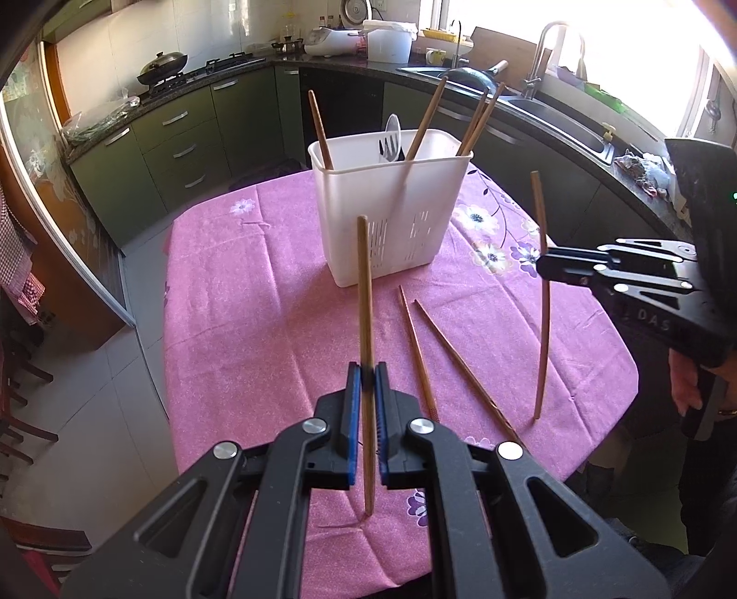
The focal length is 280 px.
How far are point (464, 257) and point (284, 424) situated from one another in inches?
11.76

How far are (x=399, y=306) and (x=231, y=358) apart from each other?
0.194m

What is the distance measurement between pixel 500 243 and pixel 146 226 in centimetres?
183.9

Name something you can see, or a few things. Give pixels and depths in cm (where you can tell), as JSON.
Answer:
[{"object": "stove", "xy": [167, 85]}, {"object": "wooden chopstick", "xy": [364, 286]}, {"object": "pink flowered cloth", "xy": [258, 323], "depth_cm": 30.0}, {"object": "sink", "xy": [553, 115], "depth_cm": 74.5}, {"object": "white slotted utensil holder", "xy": [392, 203], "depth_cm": 24.1}]

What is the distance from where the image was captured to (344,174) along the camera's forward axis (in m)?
0.197

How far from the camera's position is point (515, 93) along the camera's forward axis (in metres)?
0.794

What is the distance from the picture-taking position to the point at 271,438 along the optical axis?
0.233m

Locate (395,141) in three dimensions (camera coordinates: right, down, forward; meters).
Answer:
(0.030, -0.160, 0.249)

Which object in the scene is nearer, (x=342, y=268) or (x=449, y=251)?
(x=342, y=268)

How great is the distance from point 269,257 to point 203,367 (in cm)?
16.3

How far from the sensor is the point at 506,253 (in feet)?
1.224

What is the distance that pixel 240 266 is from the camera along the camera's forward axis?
0.345 metres

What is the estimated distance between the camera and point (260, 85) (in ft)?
3.948

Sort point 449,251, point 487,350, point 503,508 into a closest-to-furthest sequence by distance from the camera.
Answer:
point 503,508
point 487,350
point 449,251

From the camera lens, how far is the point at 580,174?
52.7 centimetres

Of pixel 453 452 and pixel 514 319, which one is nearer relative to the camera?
pixel 453 452

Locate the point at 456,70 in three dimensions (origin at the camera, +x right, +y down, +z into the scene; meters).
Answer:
(0.345, -0.876, 0.760)

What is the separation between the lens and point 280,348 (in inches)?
11.22
